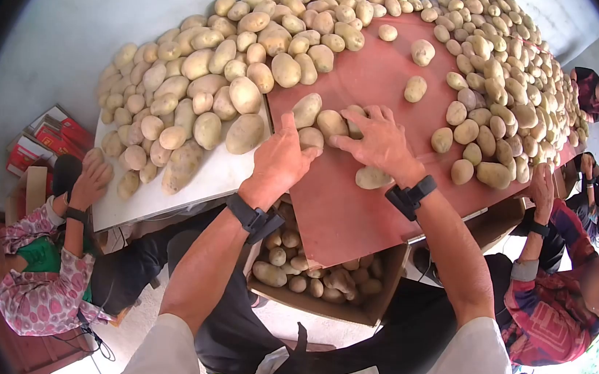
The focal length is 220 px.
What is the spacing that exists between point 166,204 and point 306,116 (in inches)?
14.09

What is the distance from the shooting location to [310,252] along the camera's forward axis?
1.310 ft

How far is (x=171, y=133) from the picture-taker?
0.371 metres

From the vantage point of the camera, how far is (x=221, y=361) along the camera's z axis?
31.6cm

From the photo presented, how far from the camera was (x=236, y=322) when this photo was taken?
13.64 inches

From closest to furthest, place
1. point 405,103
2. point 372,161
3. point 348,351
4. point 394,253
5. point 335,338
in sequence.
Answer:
point 372,161 < point 348,351 < point 405,103 < point 394,253 < point 335,338

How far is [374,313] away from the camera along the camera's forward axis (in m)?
0.550

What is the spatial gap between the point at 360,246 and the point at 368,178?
0.130m

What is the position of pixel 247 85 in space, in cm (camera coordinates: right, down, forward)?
(-10.1, -19.7, 39.5)

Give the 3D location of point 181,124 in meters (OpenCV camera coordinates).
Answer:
(-0.254, -0.137, 0.420)

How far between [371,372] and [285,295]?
33.4cm

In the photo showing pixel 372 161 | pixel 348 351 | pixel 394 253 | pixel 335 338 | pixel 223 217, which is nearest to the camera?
pixel 223 217

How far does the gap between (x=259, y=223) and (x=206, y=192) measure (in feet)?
0.668

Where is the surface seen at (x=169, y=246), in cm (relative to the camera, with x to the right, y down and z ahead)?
(-24.1, 10.5, 35.2)

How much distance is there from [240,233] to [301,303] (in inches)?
15.34

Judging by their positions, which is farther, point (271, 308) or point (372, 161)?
point (271, 308)

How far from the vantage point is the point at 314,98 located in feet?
1.298

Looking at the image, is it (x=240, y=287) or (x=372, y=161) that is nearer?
(x=372, y=161)

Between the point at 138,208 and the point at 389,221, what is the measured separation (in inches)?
22.30

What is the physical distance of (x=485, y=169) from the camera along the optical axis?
0.387 m

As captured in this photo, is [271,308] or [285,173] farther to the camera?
[271,308]

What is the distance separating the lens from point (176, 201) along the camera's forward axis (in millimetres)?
440

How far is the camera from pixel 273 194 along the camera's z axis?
1.011 ft
